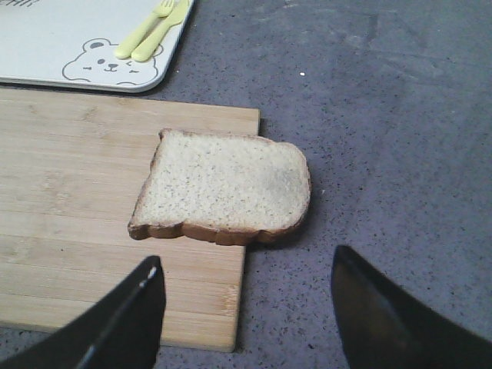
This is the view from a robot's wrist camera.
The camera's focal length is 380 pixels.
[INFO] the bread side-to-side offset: Left: 2.1 cm.
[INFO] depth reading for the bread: 30.9 cm.
